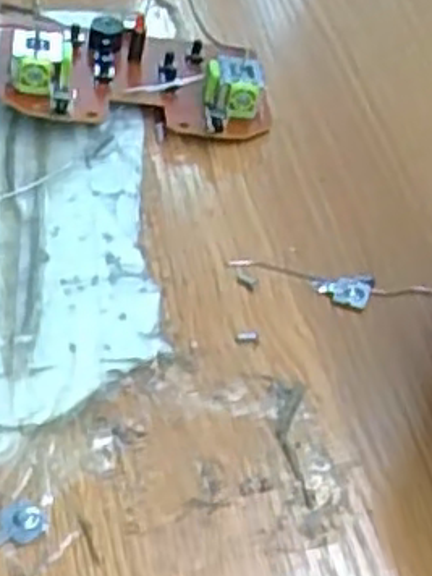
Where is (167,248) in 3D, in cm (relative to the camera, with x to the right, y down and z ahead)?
(-1.4, -1.1, 27.1)

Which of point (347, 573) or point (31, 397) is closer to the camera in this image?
point (347, 573)

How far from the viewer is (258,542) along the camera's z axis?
20.6 cm

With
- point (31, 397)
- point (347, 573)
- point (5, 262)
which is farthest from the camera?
point (5, 262)

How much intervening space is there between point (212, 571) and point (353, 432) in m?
0.053

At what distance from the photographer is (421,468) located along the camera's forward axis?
22.6 centimetres

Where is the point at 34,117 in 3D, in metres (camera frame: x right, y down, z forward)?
(-0.057, -0.054, 0.295)

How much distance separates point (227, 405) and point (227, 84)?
119mm

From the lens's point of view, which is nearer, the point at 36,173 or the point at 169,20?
the point at 36,173

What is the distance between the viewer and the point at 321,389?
24.0 centimetres

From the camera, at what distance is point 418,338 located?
0.257 metres

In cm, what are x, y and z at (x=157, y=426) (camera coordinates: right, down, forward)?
(-1.4, 3.4, 22.6)

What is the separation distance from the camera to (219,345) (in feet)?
0.811

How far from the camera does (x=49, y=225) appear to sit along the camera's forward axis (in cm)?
27.1

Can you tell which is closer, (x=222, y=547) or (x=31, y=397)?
(x=222, y=547)

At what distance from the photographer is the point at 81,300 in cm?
25.2

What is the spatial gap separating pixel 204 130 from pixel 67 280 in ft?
0.260

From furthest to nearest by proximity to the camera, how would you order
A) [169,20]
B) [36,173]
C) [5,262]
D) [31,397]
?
[169,20]
[36,173]
[5,262]
[31,397]

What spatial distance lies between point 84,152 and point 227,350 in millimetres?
89

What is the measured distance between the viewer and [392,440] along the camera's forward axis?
0.231 m

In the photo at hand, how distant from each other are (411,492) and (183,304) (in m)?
0.078

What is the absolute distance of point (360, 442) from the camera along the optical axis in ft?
0.753

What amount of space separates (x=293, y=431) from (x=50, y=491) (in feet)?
0.198
